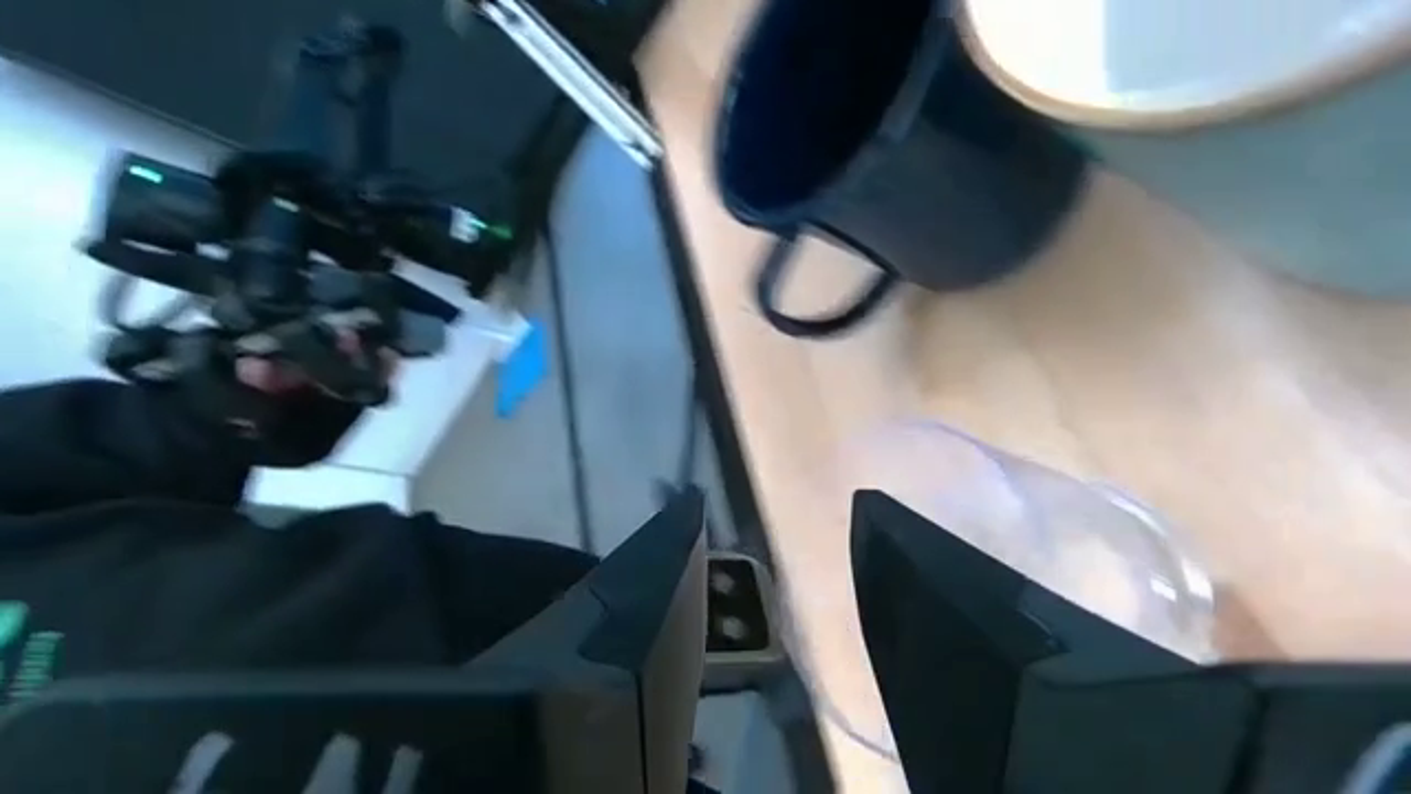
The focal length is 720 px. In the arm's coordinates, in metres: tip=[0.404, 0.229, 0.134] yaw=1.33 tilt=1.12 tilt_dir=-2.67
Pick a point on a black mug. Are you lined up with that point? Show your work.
Black mug: pixel (885, 157)
Going straight down, the gripper lands at: (1187, 593)
Error right in the image ≈ -0.010 m
Error up in the image ≈ 0.102 m
Image right, in the arm's axes = (cos(yaw), sin(yaw)) = (cos(1.33), sin(1.33)) = (0.238, 0.971)
Image up, in the arm's axes = (-sin(yaw), cos(yaw)) = (-0.971, 0.238)
Move = error right × image right + error up × image up = -0.010 × (0.238, 0.971) + 0.102 × (-0.971, 0.238) = (-0.101, 0.015) m
New position = tip + move = (0.404, 0.229) + (-0.101, 0.015) = (0.303, 0.244) m
Length of the move = √((-0.101)² + 0.015²) = 0.102 m
Lined up (within 0.02 m)? 0.102 ≥ 0.02, so no
